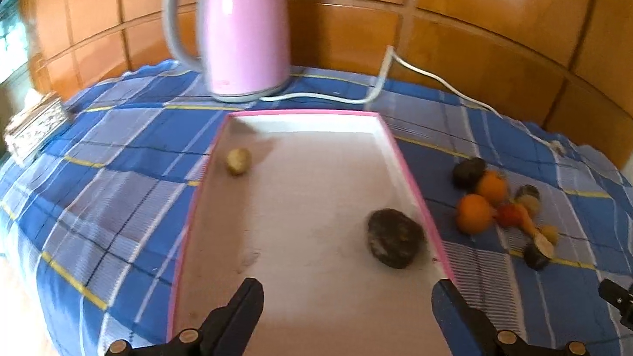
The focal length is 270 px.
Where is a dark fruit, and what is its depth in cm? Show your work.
Position in the image: (395, 238)
Opposite edges: (367, 221), (418, 255)
Size in the image = sqrt((418 - 367)^2 + (255 - 221)^2) = 61 px
Real size: about 4.6 cm
Distance from the camera = focal length * real size / size in the image = 270 * 4.6 / 61 = 20.4 cm
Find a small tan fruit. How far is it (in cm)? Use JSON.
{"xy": [238, 161], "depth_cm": 24.2}
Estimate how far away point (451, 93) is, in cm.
46.3
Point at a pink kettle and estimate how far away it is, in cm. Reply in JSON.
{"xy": [244, 31], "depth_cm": 29.3}
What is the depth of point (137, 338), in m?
0.14
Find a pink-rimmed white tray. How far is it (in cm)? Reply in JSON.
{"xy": [306, 323], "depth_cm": 16.8}
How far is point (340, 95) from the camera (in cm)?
40.4
